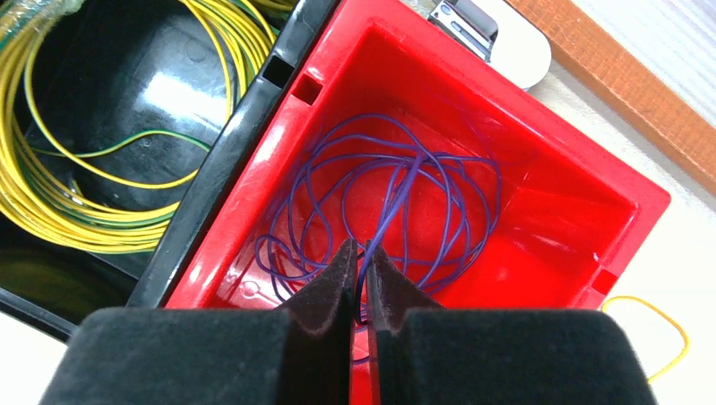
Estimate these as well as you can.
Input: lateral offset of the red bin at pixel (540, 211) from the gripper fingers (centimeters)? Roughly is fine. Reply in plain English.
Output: The left/right displacement of the red bin at pixel (540, 211) relative to the tool tip is 8 cm to the right.
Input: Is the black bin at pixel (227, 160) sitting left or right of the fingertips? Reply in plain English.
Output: Relative to my fingers, the black bin at pixel (227, 160) is on my left.
